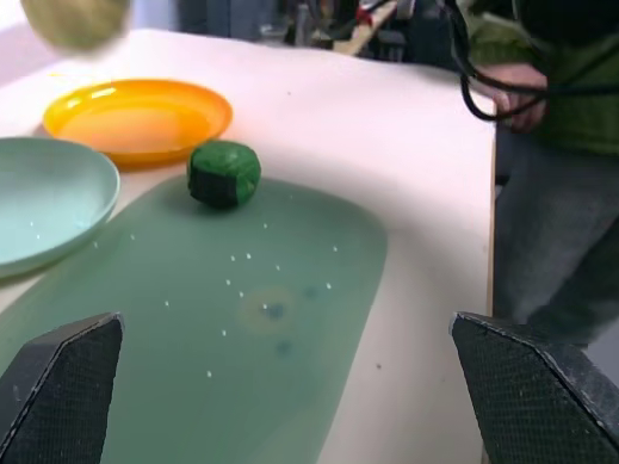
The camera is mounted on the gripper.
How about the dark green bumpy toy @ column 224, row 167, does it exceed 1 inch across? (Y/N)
Y.
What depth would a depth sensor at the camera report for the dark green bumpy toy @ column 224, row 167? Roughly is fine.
14 inches.
